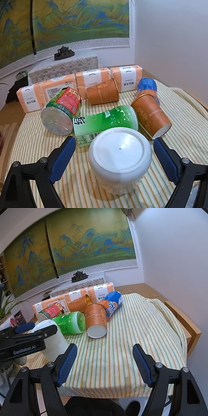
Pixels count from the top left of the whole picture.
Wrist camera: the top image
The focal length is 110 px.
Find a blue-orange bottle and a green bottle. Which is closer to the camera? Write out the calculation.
Blue-orange bottle: pixel (147, 86), depth ≈ 29.3 cm
Green bottle: pixel (105, 122), depth ≈ 19.3 cm
Compare the depths: 19.3 < 29.3
Closer: green bottle
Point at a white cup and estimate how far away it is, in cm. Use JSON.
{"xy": [119, 159], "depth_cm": 9.9}
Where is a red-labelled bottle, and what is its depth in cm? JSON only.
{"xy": [62, 111], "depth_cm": 19.5}
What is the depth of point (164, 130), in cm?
20.9
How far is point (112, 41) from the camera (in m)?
1.50
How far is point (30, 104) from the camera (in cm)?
29.4
